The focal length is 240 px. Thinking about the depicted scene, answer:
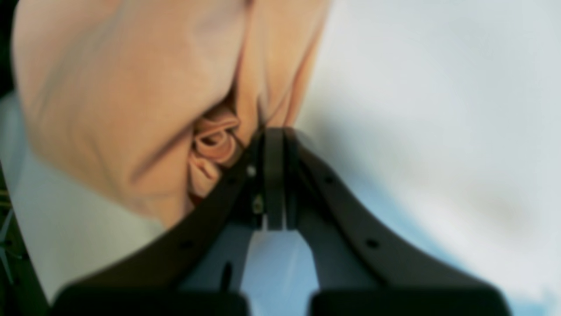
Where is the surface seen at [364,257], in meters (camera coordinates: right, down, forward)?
(0.019, 0.023, 0.055)

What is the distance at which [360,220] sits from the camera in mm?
67

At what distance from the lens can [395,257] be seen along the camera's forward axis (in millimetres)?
55

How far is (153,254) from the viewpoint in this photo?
56 mm

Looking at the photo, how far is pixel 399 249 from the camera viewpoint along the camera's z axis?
0.058 meters

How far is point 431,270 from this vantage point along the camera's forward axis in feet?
0.173

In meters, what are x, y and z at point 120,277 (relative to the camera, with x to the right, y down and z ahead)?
(-0.033, 0.025, 0.049)

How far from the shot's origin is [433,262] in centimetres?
5.5

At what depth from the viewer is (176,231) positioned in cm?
6.3

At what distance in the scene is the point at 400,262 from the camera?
54 millimetres

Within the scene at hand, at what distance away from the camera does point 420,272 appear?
0.170ft
